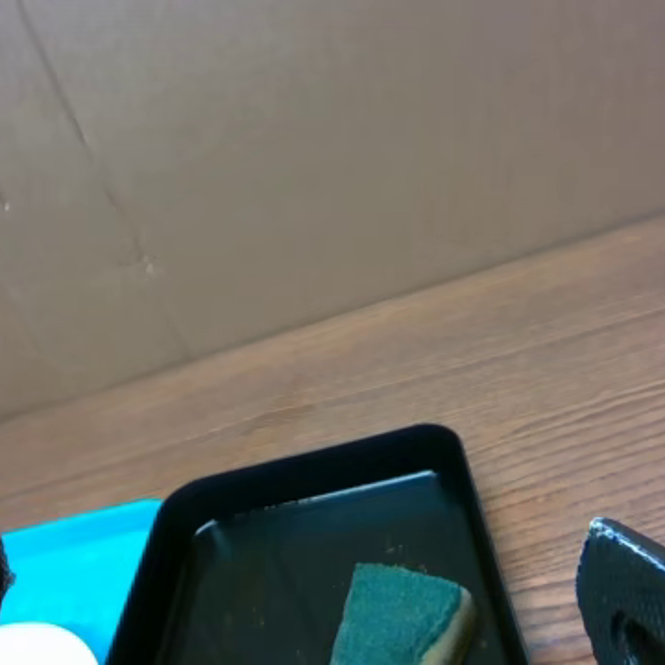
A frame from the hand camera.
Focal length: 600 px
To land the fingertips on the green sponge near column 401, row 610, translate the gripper 49 millimetres to the right, 151 millimetres down and 117 millimetres forward.
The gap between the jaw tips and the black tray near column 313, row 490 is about 290 millimetres.
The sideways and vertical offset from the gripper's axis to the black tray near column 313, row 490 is 14 millimetres to the right and 177 millimetres down.
